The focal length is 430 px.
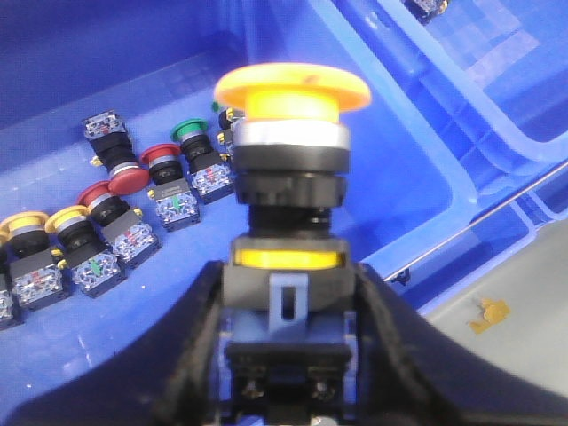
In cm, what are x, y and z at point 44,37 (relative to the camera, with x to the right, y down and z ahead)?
(-20.2, -13.1, 37.0)

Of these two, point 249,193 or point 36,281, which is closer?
point 249,193

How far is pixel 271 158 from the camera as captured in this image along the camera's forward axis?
96 millimetres

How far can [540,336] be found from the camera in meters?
1.197

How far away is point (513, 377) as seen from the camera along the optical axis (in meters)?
0.067

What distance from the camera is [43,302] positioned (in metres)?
0.362

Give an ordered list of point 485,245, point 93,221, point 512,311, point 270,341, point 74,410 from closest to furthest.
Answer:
point 74,410
point 270,341
point 93,221
point 485,245
point 512,311

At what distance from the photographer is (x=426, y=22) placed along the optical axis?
0.546m

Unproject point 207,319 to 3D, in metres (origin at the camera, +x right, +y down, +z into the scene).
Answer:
(-0.016, 0.026, 0.090)

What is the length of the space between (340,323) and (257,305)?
0.019 meters

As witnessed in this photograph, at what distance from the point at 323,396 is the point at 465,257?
0.999 meters

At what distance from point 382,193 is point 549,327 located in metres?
1.133

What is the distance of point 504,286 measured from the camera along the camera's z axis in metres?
1.258

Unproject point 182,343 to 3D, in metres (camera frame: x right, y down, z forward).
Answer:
(-0.018, 0.027, 0.078)

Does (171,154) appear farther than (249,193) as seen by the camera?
Yes

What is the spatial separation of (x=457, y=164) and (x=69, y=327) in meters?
0.334

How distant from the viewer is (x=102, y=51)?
0.416m

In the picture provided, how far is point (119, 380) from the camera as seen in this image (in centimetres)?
6.5

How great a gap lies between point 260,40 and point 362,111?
159 millimetres

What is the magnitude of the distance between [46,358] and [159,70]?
30.0 centimetres

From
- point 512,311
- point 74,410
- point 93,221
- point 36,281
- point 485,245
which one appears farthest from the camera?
point 512,311

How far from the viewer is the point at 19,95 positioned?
40.7 centimetres

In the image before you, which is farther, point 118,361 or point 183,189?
point 183,189
